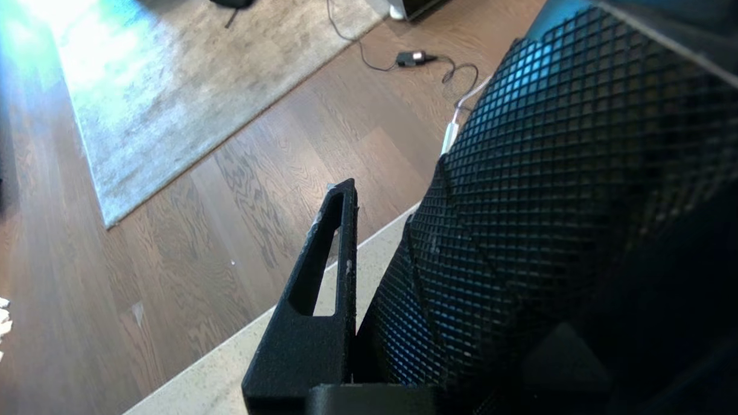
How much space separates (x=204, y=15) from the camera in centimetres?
200.2

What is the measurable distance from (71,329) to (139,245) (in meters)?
0.465

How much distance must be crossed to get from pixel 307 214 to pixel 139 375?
917mm

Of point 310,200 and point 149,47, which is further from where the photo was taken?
point 149,47

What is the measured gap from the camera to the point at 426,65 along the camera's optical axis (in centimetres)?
147.3

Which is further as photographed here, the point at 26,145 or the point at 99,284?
the point at 26,145

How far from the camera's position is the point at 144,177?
1819 mm

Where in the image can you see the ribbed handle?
(553, 202)

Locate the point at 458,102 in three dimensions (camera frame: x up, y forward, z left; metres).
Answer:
(0.375, 1.389, -0.318)

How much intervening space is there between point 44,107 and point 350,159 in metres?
2.033

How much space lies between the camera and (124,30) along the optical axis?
86.60 inches

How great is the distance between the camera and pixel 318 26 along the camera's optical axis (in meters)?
1.714

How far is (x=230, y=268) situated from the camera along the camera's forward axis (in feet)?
4.975

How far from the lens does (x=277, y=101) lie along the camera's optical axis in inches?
66.08

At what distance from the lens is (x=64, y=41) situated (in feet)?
7.797

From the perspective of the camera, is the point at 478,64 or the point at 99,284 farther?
the point at 99,284

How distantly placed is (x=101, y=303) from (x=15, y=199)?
0.980 metres

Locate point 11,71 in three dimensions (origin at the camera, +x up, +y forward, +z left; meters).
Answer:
(0.883, 2.477, 2.325)
